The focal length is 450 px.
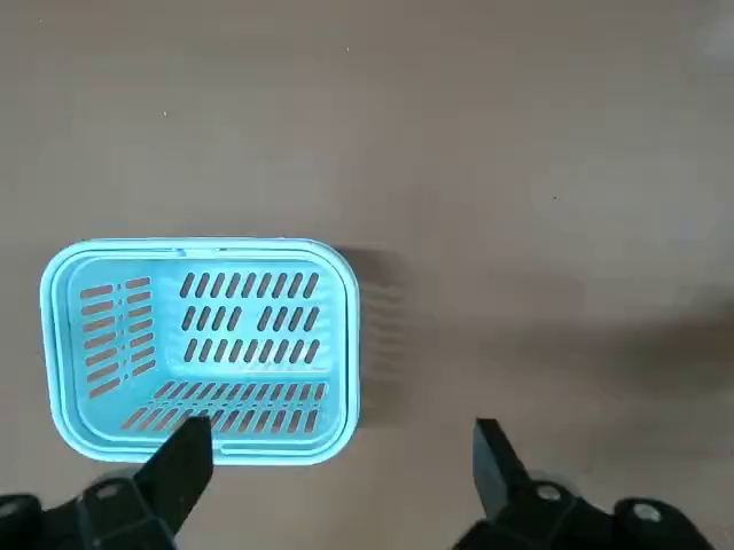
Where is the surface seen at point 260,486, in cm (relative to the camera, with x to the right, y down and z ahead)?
(-16.2, 30.8, 66.2)

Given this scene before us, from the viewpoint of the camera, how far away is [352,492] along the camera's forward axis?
25.97 inches

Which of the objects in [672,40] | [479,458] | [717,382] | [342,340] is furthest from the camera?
[717,382]

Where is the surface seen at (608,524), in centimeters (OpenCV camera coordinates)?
(5.0, 5.1, 9.3)

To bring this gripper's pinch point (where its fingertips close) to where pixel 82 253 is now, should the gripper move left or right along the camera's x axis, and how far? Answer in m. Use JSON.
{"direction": "left", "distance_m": 0.280}

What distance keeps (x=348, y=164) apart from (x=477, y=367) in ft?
1.097

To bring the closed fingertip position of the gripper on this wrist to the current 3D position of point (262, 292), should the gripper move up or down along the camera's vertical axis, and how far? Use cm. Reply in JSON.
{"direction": "up", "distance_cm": 3.5}

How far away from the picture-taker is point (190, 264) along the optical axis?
61.6 centimetres

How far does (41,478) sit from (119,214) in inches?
16.70

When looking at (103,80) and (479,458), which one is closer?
(479,458)

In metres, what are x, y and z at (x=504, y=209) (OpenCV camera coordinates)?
(0.182, -0.097, 0.599)

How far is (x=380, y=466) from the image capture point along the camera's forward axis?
653 mm

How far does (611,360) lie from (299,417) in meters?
0.437

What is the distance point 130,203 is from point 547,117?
57.7 cm

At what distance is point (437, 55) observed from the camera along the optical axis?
0.576 m

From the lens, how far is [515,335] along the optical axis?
0.621 m

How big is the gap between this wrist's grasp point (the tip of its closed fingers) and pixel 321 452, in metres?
0.331

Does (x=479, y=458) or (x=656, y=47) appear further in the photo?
(x=656, y=47)

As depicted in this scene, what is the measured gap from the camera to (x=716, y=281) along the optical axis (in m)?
0.602

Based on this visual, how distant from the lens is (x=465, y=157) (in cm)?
59.2

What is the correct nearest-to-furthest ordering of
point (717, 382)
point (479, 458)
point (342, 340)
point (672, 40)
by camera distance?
point (479, 458) → point (342, 340) → point (672, 40) → point (717, 382)

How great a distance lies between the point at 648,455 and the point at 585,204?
0.376m

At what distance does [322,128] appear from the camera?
1.944 feet

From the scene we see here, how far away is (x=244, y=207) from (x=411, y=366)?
320mm

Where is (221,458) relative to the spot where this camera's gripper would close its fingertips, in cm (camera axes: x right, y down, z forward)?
(-14.6, 13.6, 30.8)

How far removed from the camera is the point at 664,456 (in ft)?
2.093

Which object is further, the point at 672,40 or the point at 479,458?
the point at 672,40
